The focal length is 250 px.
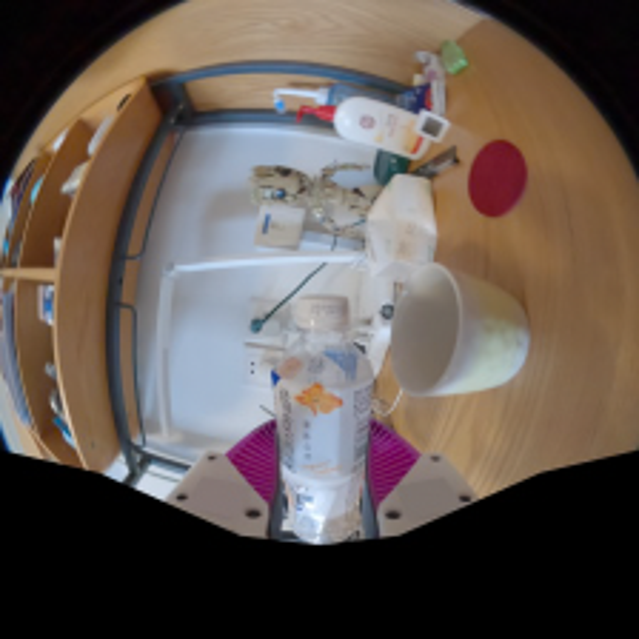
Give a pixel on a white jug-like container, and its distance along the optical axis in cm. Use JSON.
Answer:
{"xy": [403, 221], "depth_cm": 27.4}

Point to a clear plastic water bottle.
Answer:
(323, 429)

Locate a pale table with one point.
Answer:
(201,272)

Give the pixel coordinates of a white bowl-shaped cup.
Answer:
[457,338]

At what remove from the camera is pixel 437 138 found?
9.54 inches

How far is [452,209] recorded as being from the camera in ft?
0.795

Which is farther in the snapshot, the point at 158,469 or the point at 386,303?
the point at 158,469

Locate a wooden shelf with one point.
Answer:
(87, 201)

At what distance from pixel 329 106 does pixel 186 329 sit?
0.479 m

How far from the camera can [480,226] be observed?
0.195 metres

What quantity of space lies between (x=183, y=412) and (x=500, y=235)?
2.048ft

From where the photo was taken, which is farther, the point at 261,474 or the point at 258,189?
the point at 258,189

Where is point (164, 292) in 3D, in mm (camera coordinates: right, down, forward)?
(-275, -45, 373)

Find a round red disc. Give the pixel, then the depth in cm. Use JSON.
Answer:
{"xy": [500, 175], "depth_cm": 15.2}

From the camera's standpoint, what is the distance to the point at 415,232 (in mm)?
270

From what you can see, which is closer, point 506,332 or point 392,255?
point 506,332

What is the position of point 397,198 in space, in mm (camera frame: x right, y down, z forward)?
(97, -152, 279)

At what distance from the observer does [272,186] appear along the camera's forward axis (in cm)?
32.1

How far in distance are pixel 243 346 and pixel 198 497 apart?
431 mm

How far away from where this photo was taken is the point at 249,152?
1.510 feet

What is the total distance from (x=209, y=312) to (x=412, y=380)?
422 mm

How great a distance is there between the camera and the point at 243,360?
0.477 metres

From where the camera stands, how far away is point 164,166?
1.289 feet
